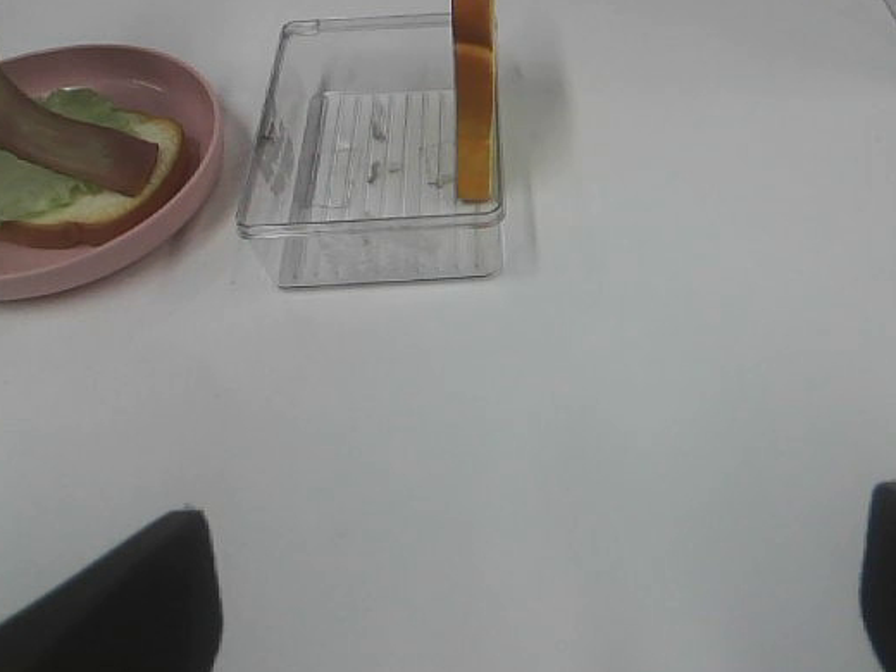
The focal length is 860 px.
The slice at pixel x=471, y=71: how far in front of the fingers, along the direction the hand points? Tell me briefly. The axial distance from the jaws to the slice at pixel x=471, y=71 is 345 millimetres.
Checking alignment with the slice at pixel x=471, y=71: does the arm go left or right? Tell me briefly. To reach the slice at pixel x=471, y=71, the hand has to go left.
